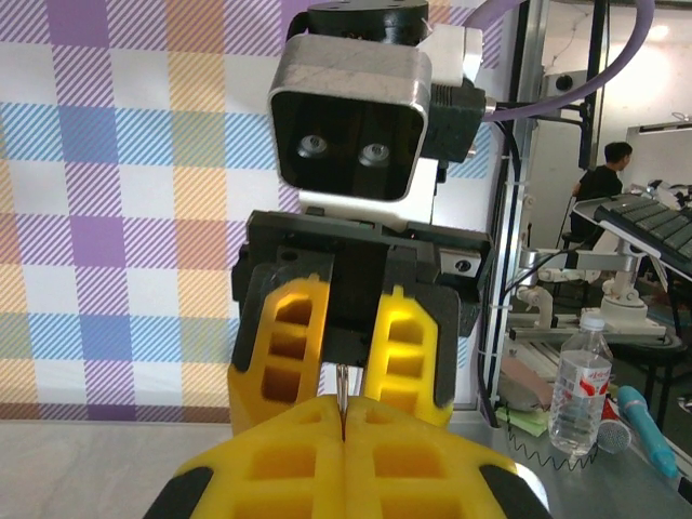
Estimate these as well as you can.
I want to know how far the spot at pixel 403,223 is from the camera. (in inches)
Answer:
6.6 inches.
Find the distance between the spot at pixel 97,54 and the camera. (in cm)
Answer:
64.5 centimetres.
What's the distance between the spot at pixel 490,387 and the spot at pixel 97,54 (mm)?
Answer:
857 millimetres.
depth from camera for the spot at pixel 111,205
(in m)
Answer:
0.710 metres.
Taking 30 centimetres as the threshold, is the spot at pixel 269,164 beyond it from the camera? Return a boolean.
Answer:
True
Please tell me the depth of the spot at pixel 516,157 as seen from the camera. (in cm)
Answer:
68.0 centimetres.
